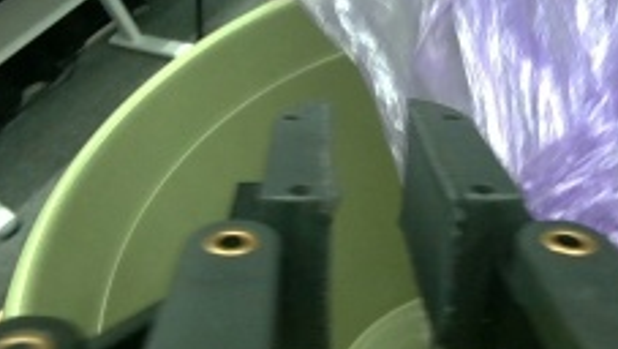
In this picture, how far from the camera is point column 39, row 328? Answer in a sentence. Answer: It's about 2.6 in away.
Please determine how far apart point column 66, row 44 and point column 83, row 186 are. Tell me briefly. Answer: approx 85.6 in
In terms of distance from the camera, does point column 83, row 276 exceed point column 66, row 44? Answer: No.
